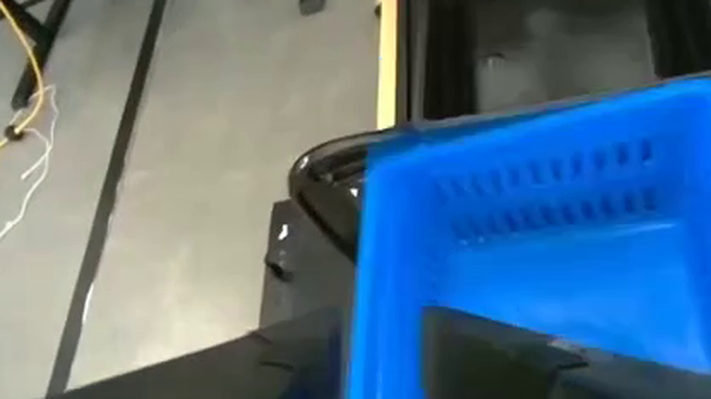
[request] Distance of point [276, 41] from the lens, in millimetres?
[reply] 1592 millimetres.
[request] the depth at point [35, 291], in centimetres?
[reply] 151.6 centimetres.
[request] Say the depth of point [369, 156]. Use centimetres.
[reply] 23.5 centimetres.
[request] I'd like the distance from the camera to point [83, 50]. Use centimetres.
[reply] 200.1 centimetres.
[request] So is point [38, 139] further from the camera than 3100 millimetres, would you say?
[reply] Nope.
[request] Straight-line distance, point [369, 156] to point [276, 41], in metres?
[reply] 1.441 metres.
